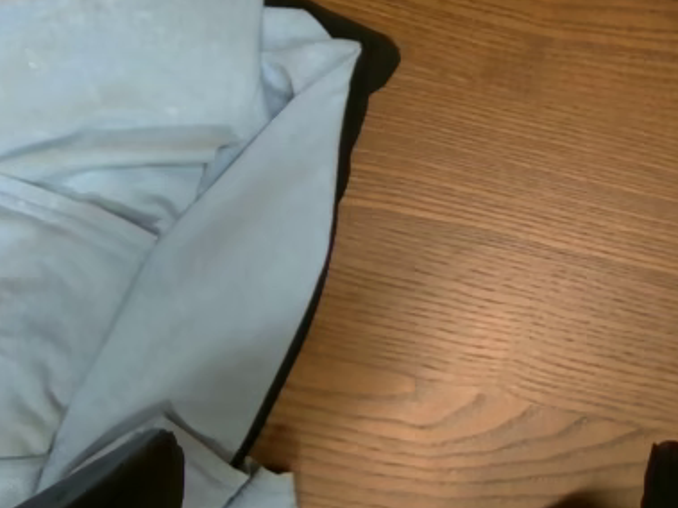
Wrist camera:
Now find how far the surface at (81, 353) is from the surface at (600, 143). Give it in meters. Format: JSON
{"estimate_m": 0.297}
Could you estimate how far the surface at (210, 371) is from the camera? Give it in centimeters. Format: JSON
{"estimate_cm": 30.0}
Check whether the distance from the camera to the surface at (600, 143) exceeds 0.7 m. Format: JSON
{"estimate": false}
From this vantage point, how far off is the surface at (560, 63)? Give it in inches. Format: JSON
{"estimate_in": 12.9}
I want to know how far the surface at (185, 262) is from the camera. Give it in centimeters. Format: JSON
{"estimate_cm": 30.1}
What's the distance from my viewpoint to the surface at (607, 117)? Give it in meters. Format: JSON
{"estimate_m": 0.324}
